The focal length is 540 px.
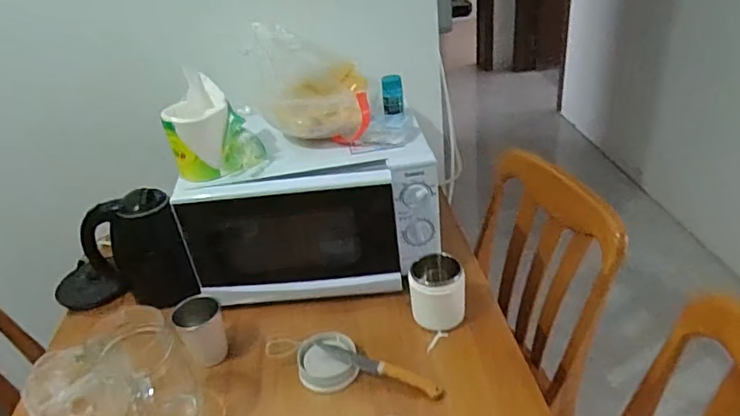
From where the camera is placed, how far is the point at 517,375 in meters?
0.81

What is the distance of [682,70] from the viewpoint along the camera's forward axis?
86.95 inches

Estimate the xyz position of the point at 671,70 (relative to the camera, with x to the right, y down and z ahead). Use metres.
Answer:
(1.248, -0.570, 2.256)

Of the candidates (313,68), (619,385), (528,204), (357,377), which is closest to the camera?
(357,377)

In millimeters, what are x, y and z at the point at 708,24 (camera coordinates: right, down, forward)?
(1255, -681, 2019)

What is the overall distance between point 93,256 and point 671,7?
2207 millimetres

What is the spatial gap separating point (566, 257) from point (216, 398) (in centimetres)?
77.5

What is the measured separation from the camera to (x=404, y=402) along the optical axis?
0.80 m

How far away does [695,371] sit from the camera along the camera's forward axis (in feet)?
5.11

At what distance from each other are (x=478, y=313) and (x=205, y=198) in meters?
0.51

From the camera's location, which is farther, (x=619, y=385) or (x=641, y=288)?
(x=641, y=288)

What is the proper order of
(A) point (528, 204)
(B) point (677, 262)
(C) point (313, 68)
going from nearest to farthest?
(C) point (313, 68) < (A) point (528, 204) < (B) point (677, 262)

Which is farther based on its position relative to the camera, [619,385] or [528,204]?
[619,385]

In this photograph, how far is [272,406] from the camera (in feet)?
2.67

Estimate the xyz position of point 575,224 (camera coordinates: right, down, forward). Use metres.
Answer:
(0.427, 0.035, 1.127)

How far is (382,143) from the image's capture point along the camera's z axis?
0.95 metres

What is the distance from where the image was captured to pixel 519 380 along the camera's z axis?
80.6 cm

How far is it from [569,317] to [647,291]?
1.23 metres

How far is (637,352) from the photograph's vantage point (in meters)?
1.63

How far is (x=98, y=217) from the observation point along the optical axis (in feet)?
3.17

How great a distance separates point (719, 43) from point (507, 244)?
1.36 m

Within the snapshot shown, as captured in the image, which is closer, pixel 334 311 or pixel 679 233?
pixel 334 311

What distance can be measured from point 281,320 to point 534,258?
2.050ft
